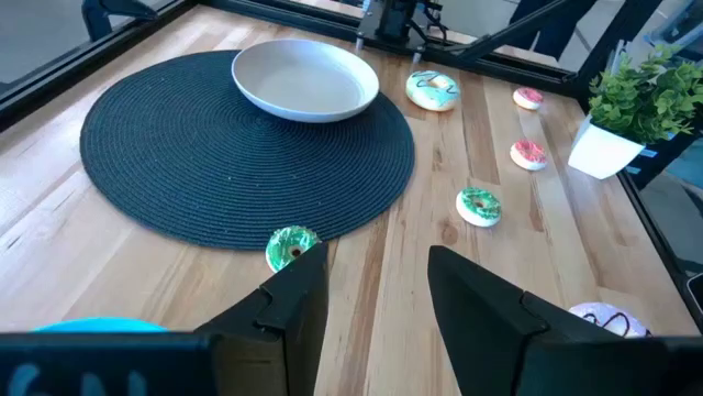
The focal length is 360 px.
From the look of it, the spot at <38, 135> is 36.9 centimeters from the camera.
Measured point to point, the spot at <263, 90> and the spot at <68, 77> are 23.4 centimeters apart.
The spot at <263, 90> is farther from the camera than the spot at <278, 285> by 41.4 centimeters.
In this photo, of the spot at <8, 141> and the spot at <104, 91>, the more distant one is the spot at <104, 91>.
The segment joining the spot at <8, 141> and the spot at <104, 91> has a length of 11.5 centimeters.
Along the camera's viewing axis, the spot at <338, 118> is 45.0 centimeters out.
